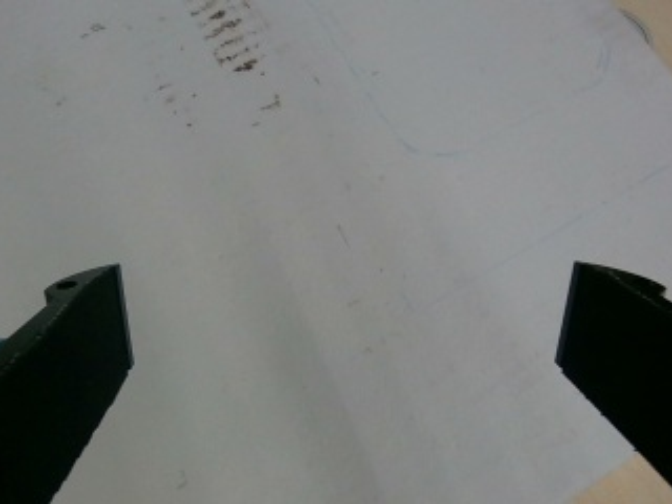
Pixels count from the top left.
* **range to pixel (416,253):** 275 millimetres
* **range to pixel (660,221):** 302 millimetres
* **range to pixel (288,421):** 240 millimetres
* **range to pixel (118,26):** 290 millimetres
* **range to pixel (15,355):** 60 millimetres
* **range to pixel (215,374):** 241 millimetres
